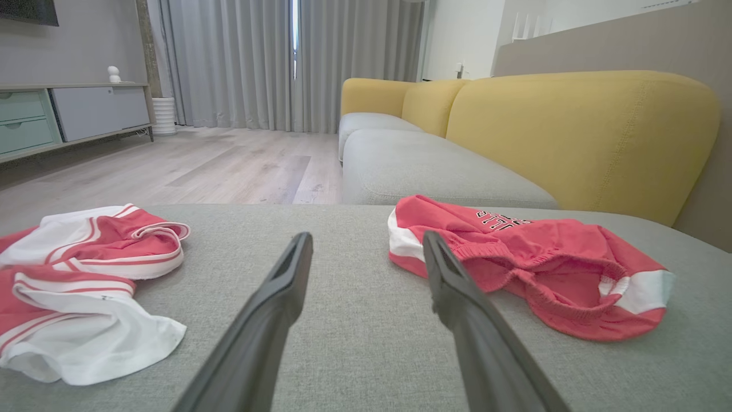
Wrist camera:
Input: Do you think the spot at pixel (301,64) or the spot at pixel (136,92) is closer to the camera?
Output: The spot at pixel (136,92)
Input: Out of the spot at pixel (379,44) and the spot at pixel (134,109), which one is the farther away?
Output: The spot at pixel (379,44)
Input: From the camera, how far is the spot at pixel (431,60)?
Output: 2.95 m
Input: From this vantage point, how far off is the spot at pixel (368,140)?
Output: 1.24 m
Input: What's the range from the camera to the spot at pixel (625,75)?
Output: 0.67 m
Input: Please compute the straight-line distance between the spot at pixel (625,75) and the spot at pixel (368,140).
Output: 0.86 m
